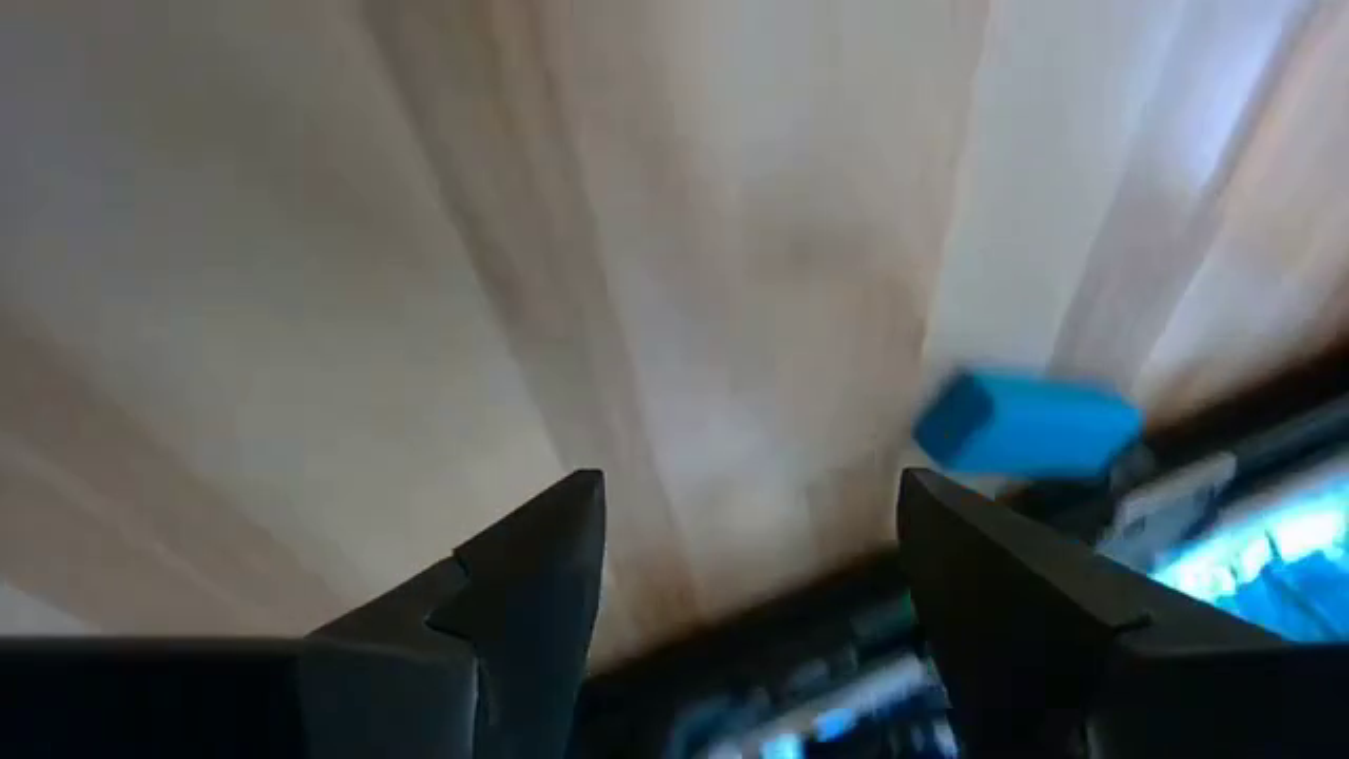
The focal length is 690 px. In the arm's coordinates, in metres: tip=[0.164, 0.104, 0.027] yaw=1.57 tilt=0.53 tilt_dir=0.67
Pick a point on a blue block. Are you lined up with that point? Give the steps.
Blue block: pixel (1019, 424)
Where the gripper would land: (678, 365)
Offset right in the image: about 0.087 m
Offset up in the image: about -0.038 m
Image right, in the arm's axes = (cos(yaw), sin(yaw)) = (cos(1.57), sin(1.57)) = (0.001, 1.000)
Image up, in the arm's axes = (-sin(yaw), cos(yaw)) = (-1.000, 0.001)
Move = offset right * image right + offset up * image up = 0.087 * (0.001, 1.000) + (-0.038) * (-1.000, 0.001) = (0.038, 0.087) m
New position = tip + move = (0.164, 0.104) + (0.038, 0.087) = (0.202, 0.191) m
Distance to move = sqrt(0.038^2 + 0.087^2) = 0.095 m
Lined up (within 0.02 m)? 0.095 >= 0.02, so no
